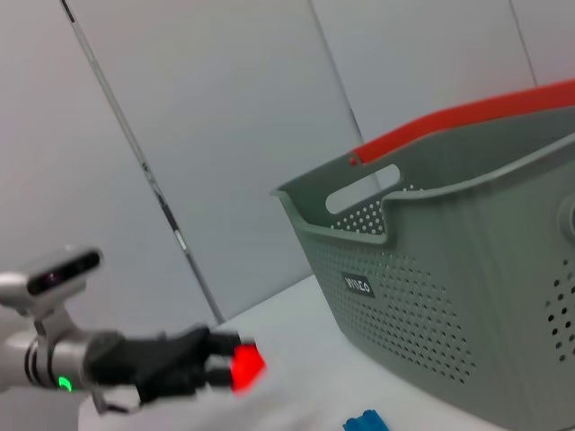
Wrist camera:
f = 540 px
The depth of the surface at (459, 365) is 40 cm.
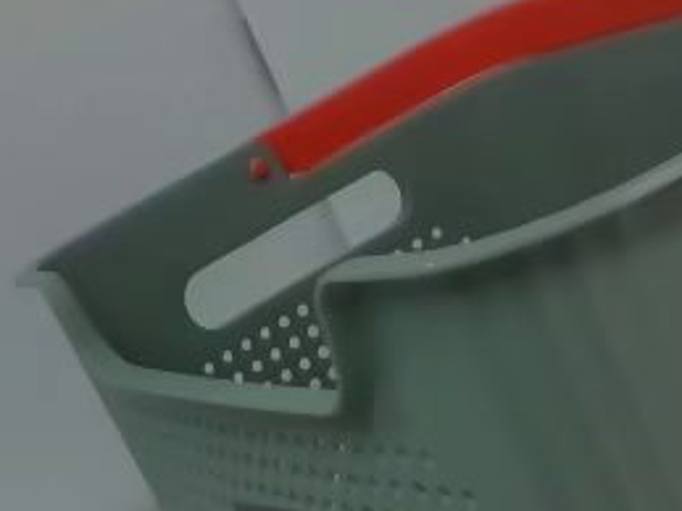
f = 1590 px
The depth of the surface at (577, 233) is 32 cm.
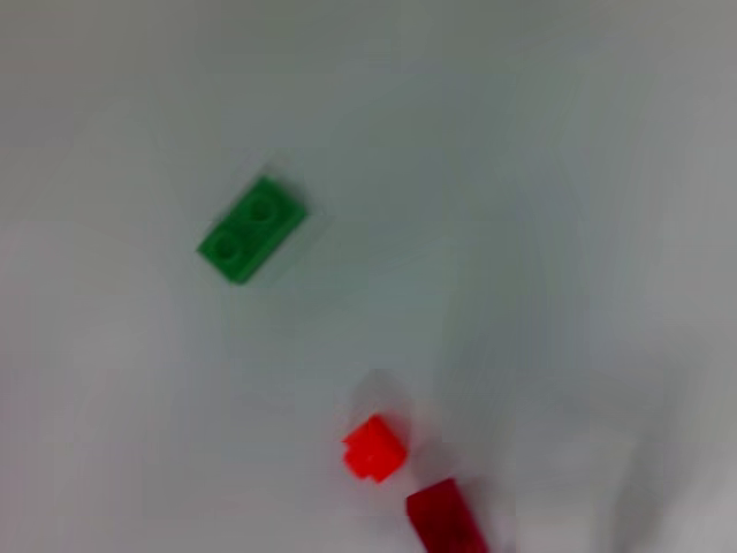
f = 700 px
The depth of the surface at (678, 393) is 21 cm.
